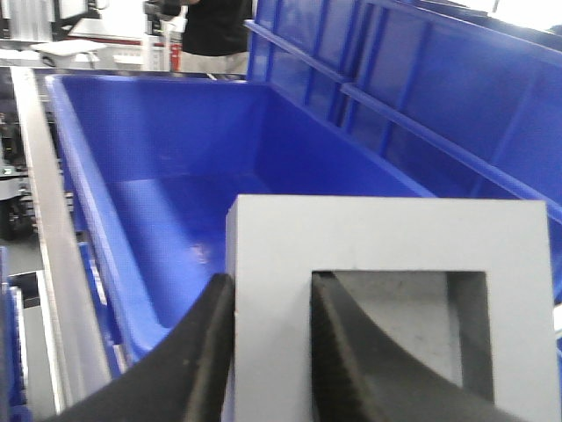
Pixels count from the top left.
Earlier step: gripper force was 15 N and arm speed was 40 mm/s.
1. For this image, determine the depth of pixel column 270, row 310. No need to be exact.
Roughly 10 centimeters from the viewpoint.
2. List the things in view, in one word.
Bins
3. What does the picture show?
A grey gripper part is in front of an empty blue bin, with more blue bins to the right.
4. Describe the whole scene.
A large, empty-looking blue bin sits in the middle, with more blue containers on the right and a pale metal rail on the left. A grey, bracket-like gripper part fills the lower right foreground. Some dark equipment is visible in the background at the upper left.
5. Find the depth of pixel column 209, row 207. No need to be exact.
Roughly 67 centimeters.
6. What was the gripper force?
15 N
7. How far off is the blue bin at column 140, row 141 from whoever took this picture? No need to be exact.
It's roughly 66 centimeters from the lens.
